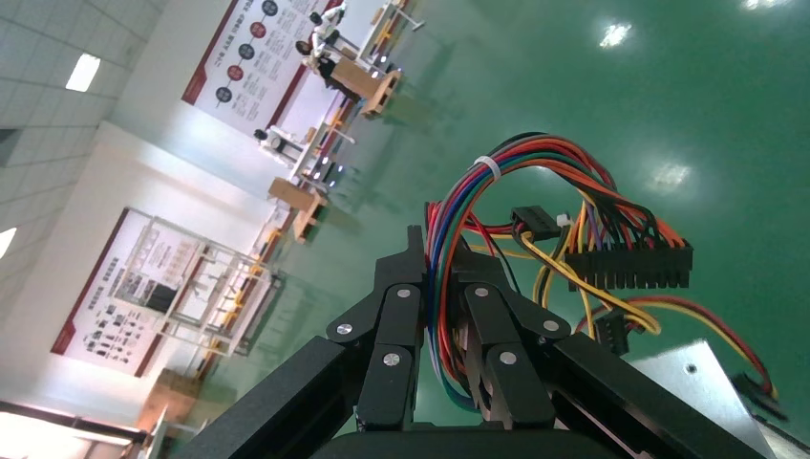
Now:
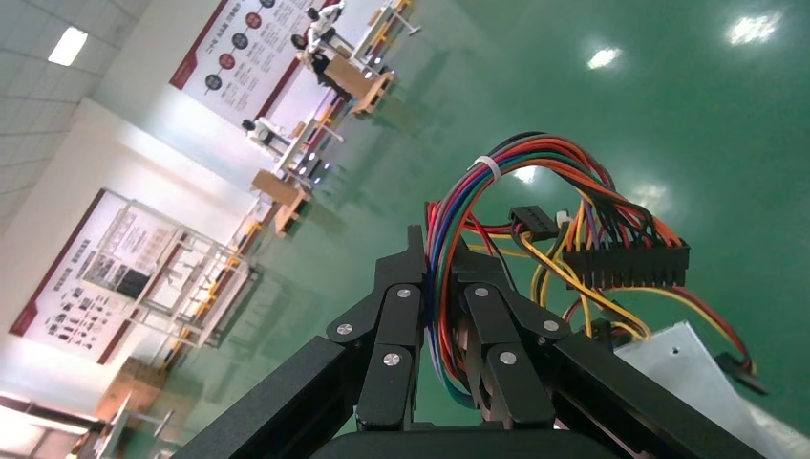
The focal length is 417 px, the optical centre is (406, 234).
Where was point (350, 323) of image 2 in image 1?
on the gripper
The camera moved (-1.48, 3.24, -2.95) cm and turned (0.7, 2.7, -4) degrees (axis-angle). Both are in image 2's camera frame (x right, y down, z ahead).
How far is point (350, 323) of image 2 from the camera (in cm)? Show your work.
In image 1: it moves with the camera, so can't triangulate
Depth by eye ≈ 10.9 cm
